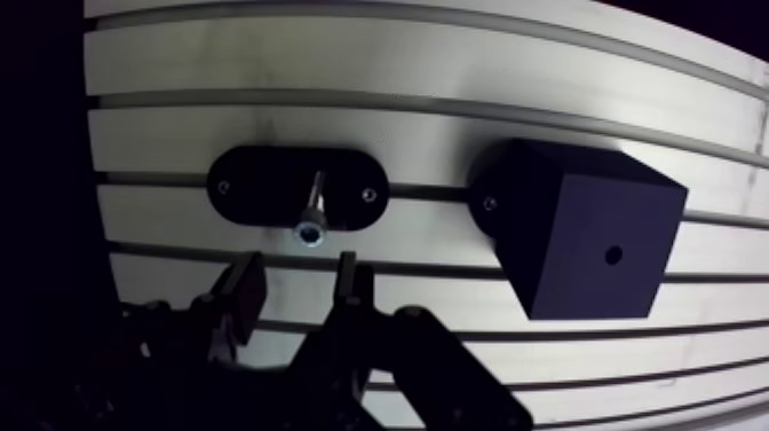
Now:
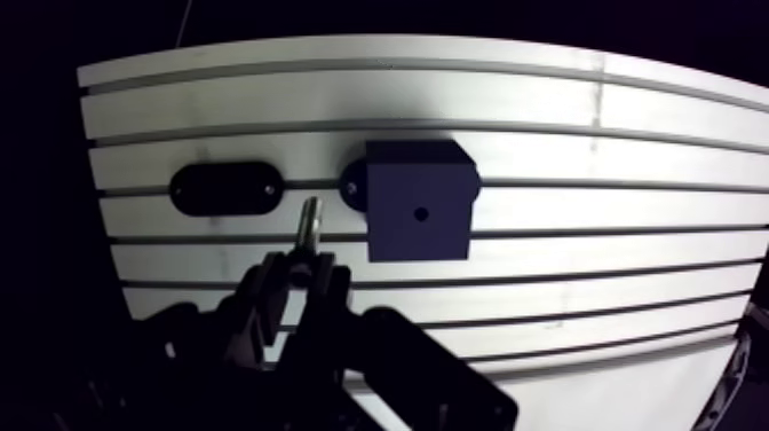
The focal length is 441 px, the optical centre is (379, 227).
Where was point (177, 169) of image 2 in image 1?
[223, 150]
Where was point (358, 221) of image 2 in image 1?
[485, 250]
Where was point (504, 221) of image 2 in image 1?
hidden
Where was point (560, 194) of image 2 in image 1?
[712, 232]
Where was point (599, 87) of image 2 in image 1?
[765, 108]
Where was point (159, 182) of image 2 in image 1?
[192, 169]
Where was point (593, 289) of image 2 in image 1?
[714, 342]
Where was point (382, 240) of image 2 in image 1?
[553, 289]
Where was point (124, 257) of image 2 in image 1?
[127, 272]
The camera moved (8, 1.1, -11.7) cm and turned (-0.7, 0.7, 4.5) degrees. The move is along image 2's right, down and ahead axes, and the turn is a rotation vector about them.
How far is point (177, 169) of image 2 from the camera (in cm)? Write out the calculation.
In image 1: (223, 150)
Lens distortion: too large to triangulate
Depth by eye ≈ 35.6 cm
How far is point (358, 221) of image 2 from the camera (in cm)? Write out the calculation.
In image 1: (485, 250)
Lens distortion: small
Corrected for the turn = (485, 250) rotated by (0.7, -0.7, -4.5) degrees = (481, 236)
Disparity in x = 481 − 358 = 123 px
Pixels from centre = 481 − 379 = 102 px
Depth = (focal length × move right − pixels from centre × move ahead) / disparity = (441 × 8 − 102 × (-11.7)) / 123 = (3528 − (-1193.4)) / 123 = 4721.4 / 123 = 38.4 cm
